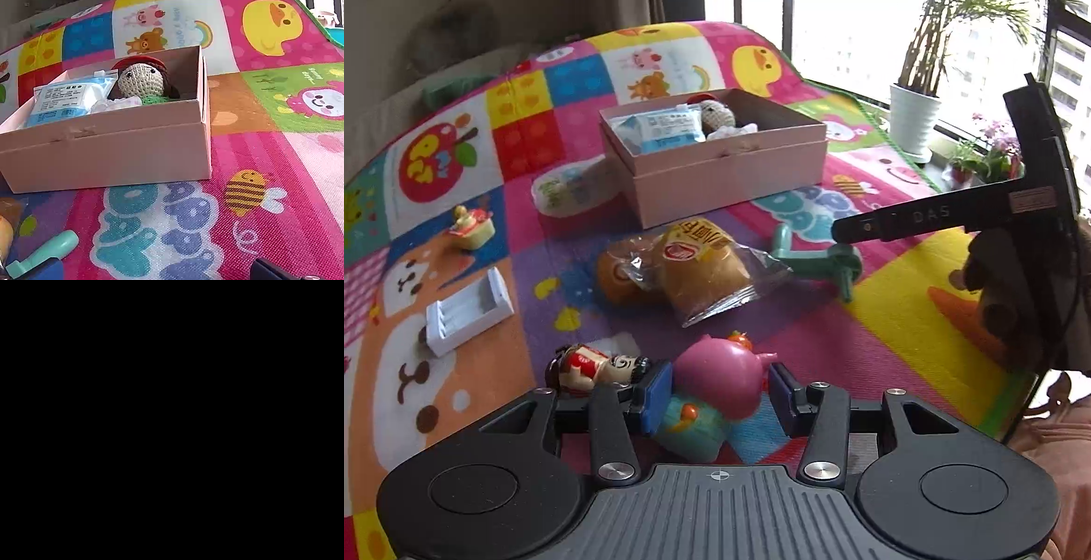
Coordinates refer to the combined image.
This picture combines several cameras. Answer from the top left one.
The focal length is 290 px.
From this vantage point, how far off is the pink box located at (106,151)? Somewhere near 21.8 cm.
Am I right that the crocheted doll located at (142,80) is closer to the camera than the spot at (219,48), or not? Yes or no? Yes
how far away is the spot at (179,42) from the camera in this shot Maybe 47.0 cm.
